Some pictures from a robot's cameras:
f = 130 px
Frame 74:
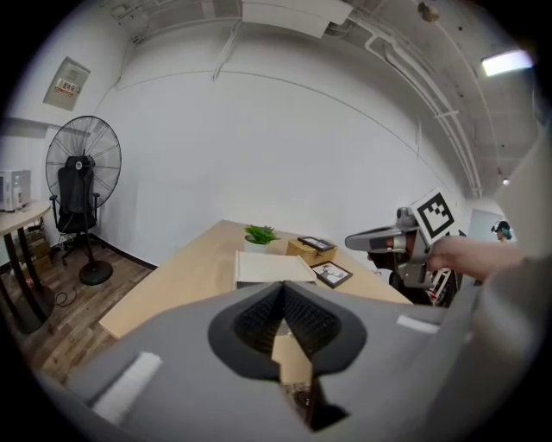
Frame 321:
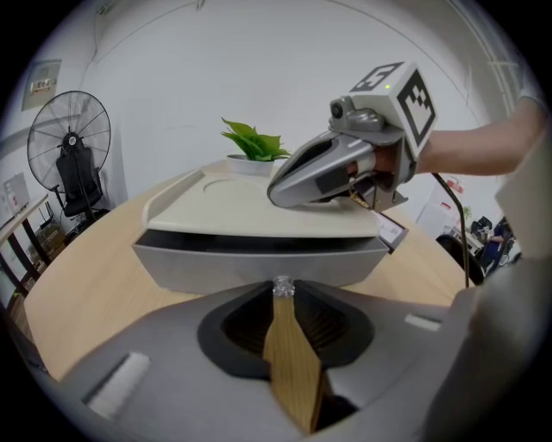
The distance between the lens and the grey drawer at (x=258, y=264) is 102 mm.
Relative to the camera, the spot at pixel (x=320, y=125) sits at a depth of 665 mm.
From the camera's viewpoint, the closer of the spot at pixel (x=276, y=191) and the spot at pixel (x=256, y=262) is the spot at pixel (x=256, y=262).
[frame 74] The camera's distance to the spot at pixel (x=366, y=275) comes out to 593 mm.
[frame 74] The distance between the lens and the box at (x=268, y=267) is 379 mm.
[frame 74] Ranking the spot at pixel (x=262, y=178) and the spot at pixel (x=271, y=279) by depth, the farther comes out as the spot at pixel (x=262, y=178).
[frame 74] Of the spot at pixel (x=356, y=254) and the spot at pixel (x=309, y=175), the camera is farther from the spot at pixel (x=356, y=254).
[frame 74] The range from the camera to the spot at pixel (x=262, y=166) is 999 mm.
